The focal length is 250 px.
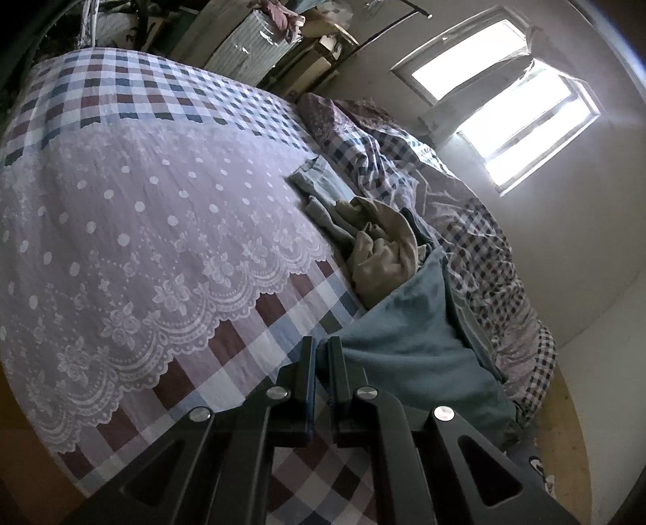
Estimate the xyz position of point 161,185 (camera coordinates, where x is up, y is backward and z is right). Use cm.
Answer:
(7.7, -16.3, -12.9)

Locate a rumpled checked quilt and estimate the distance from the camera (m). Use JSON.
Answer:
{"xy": [477, 242], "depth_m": 0.786}

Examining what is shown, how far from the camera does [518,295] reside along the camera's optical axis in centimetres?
89.0

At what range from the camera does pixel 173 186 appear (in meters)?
0.171

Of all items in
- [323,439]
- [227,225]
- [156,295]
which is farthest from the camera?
[227,225]

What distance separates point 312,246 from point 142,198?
17.9cm

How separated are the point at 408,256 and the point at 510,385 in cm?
88.6

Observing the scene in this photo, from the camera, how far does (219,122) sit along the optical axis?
0.918 feet

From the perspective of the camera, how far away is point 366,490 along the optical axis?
15.2cm

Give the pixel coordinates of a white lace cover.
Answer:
(133,226)

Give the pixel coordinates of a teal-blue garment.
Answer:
(408, 334)

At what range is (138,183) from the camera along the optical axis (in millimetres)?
147

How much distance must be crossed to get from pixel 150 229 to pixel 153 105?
0.660 feet

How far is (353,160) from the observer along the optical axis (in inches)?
23.99

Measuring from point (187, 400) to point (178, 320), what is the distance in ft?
0.161

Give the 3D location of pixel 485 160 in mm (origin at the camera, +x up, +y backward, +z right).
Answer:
(700, -1099, 986)

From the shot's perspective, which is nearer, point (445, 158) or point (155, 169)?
point (155, 169)

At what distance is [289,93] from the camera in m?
1.028

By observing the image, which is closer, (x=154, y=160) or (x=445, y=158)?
(x=154, y=160)

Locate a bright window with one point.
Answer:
(505, 101)

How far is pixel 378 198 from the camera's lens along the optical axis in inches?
25.02
